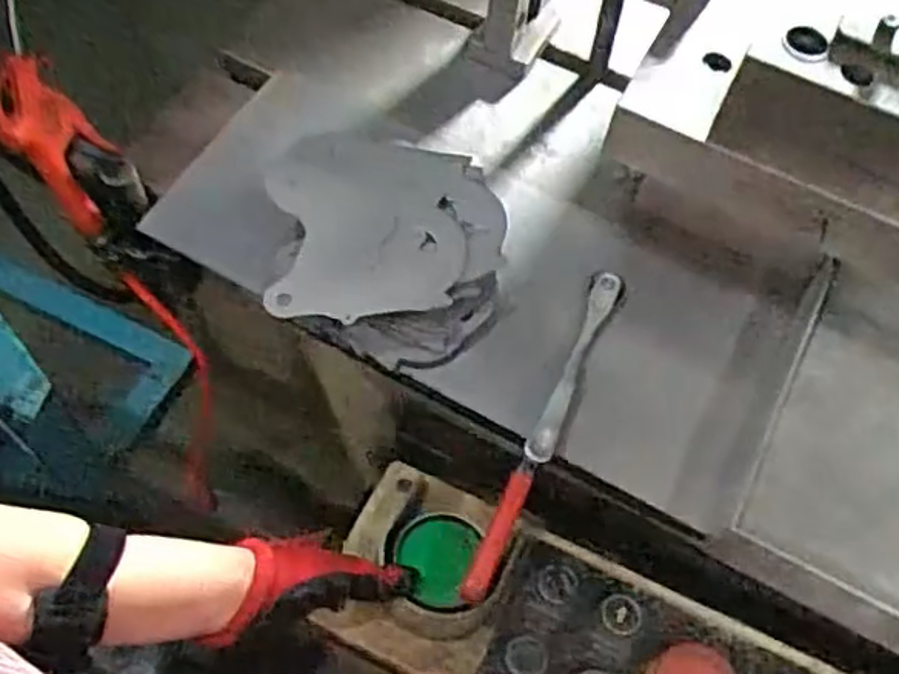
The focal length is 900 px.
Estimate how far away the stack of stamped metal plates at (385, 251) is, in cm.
65.9
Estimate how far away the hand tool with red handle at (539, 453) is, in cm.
61.9
